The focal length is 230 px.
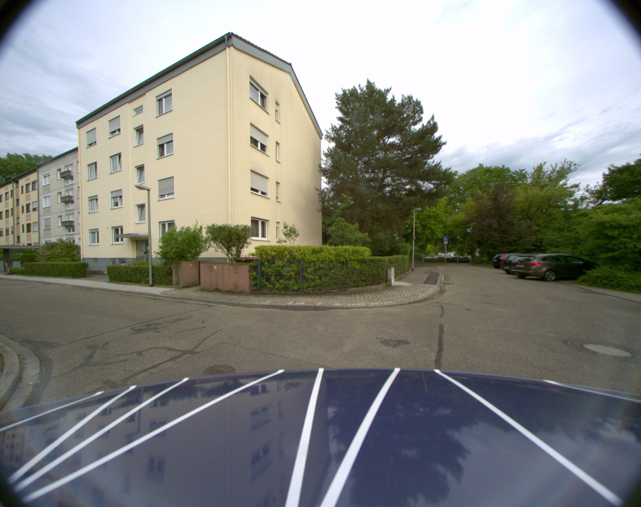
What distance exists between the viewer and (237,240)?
872 cm

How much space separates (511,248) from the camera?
76.1 feet

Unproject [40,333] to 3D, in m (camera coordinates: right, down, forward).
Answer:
(-6.16, 1.69, 4.92)

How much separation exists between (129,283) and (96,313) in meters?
5.66

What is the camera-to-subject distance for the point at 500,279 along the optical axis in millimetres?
13626

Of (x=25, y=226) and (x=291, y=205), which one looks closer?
(x=291, y=205)

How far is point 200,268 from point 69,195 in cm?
3081

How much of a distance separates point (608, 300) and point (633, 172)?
78.2ft

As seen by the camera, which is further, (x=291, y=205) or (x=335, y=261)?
(x=291, y=205)

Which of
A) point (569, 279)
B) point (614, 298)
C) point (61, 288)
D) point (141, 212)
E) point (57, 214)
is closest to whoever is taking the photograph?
point (614, 298)

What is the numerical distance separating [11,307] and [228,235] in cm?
709

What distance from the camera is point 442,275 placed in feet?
55.1

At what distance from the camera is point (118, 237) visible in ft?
51.2

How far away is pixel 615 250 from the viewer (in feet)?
32.9

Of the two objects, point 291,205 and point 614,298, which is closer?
point 614,298

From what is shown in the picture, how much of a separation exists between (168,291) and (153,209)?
858 cm

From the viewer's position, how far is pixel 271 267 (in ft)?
29.6

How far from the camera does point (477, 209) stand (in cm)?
2604

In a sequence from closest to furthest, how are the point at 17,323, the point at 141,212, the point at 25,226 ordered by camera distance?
1. the point at 17,323
2. the point at 141,212
3. the point at 25,226

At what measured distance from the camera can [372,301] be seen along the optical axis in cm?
752

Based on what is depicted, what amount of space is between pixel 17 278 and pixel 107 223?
710 centimetres

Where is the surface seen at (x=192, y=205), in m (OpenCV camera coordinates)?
(-7.71, -2.98, 13.40)

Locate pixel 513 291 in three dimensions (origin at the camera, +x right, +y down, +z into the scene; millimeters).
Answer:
(8218, 1506, 9646)
